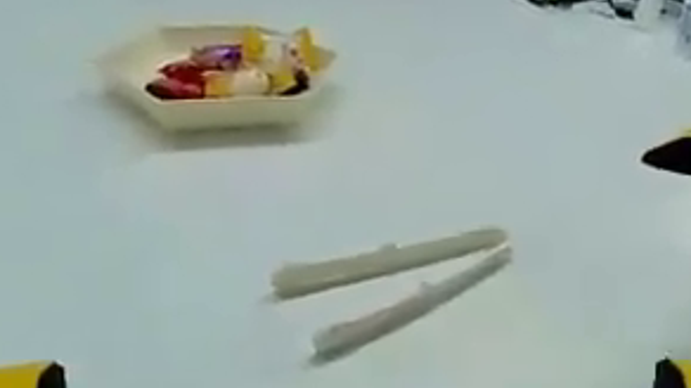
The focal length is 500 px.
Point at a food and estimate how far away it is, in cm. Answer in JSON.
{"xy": [244, 74], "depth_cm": 38.1}
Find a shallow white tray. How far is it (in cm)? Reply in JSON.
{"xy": [133, 62], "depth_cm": 43.5}
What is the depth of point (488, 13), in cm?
98.2
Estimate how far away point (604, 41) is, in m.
0.967
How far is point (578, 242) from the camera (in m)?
0.314
